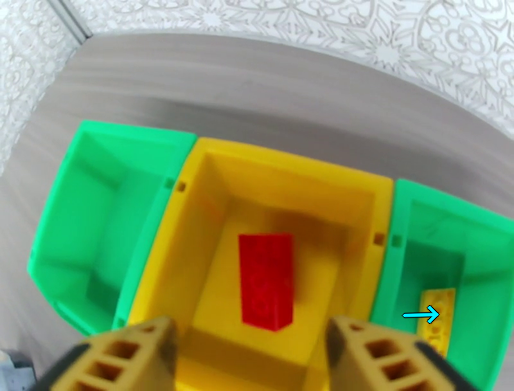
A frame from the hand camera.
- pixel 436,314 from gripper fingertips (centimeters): 16
